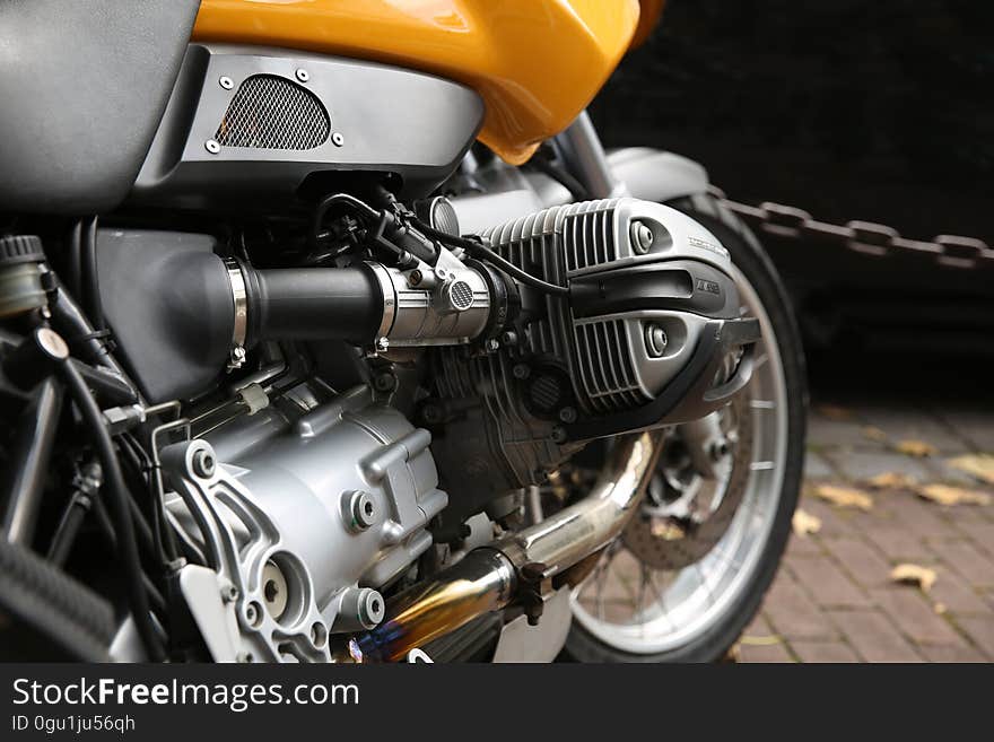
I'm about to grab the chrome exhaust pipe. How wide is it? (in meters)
My estimate is 0.05 metres.

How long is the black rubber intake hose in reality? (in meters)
About 0.10 metres, I think.

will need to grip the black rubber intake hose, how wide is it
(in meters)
Around 0.05 metres, I'd say.

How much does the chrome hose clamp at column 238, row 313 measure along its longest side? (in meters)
I'd say 0.08 metres.

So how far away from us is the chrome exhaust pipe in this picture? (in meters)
It's roughly 1.48 metres from the lens.

